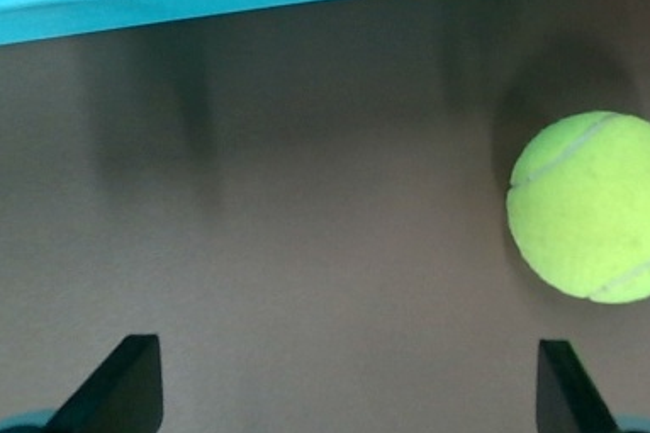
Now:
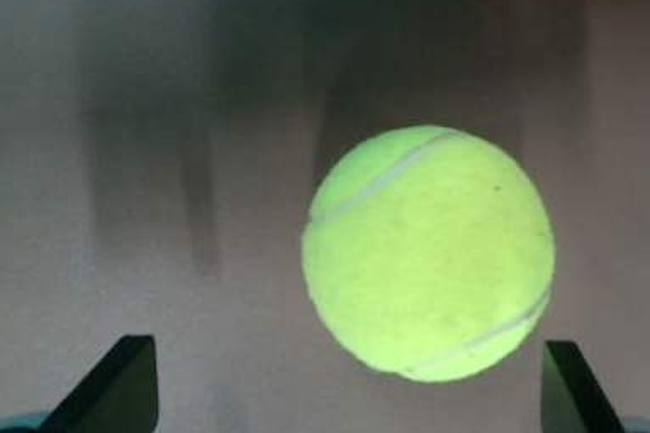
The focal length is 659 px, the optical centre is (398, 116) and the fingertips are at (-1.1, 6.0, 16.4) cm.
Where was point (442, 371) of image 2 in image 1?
[631, 289]
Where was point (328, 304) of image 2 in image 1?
[539, 241]
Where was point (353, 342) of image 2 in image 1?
[561, 267]
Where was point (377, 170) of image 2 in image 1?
[567, 141]
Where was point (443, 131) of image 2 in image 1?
[609, 113]
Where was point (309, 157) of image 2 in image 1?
[488, 135]
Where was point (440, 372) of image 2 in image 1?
[629, 291]
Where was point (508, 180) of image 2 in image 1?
out of view
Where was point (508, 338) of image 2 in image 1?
out of view
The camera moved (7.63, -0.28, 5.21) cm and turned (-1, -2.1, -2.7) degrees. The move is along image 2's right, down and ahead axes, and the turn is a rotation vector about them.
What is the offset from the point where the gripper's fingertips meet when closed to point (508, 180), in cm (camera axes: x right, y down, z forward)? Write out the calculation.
Match in image 1: out of view, so can't triangulate
Depth by eye: about 16.0 cm
Right of the camera = (x - centre x) * depth / focal length = (508 - 398) * 16.0 / 659 = 2.7 cm
Down from the camera = (y - centre y) * depth / focal length = (180 - 116) * 16.0 / 659 = 1.6 cm
Offset = (right, down, depth) - fingertips = (2.7, 1.6, 16.0) - (-1.1, 6.0, 16.4) = (3.8, -4.4, -0.4) cm
Between the fingers? no
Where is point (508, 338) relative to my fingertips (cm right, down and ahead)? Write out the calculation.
Match in image 1: out of view, so can't triangulate
Depth by eye: about 15.7 cm
Right of the camera = (x - centre x) * depth / focal length = (508 - 398) * 15.7 / 659 = 2.6 cm
Down from the camera = (y - centre y) * depth / focal length = (338 - 116) * 15.7 / 659 = 5.3 cm
Offset = (right, down, depth) - fingertips = (2.6, 5.3, 15.7) - (-1.1, 6.0, 16.4) = (3.7, -0.7, -0.7) cm
Between the fingers? maybe
